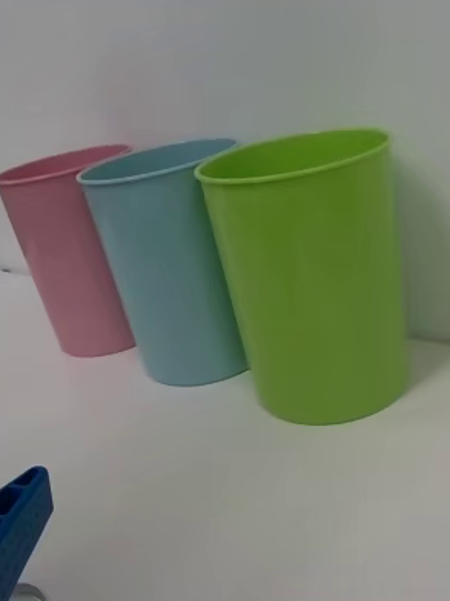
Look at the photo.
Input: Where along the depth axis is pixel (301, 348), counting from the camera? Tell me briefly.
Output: The range from the camera to pixel (301, 348) is 492 millimetres.
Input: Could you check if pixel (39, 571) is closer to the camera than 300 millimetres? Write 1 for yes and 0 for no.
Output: 0
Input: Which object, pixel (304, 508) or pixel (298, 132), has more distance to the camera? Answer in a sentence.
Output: Given pixel (304, 508) and pixel (298, 132), the farther one from the lens is pixel (298, 132).
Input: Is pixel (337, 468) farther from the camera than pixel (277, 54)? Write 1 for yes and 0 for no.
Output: 0
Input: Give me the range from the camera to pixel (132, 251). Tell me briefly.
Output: Judging by eye, pixel (132, 251) is 577 millimetres from the camera.
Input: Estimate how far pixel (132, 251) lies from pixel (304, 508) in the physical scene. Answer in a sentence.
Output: The segment joining pixel (304, 508) and pixel (132, 251) has a length of 283 millimetres.
